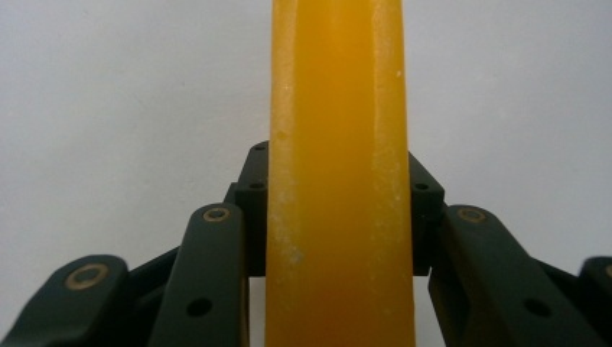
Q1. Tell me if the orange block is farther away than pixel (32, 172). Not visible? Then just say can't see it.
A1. No

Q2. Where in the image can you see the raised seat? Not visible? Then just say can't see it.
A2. can't see it

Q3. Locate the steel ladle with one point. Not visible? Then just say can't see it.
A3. can't see it

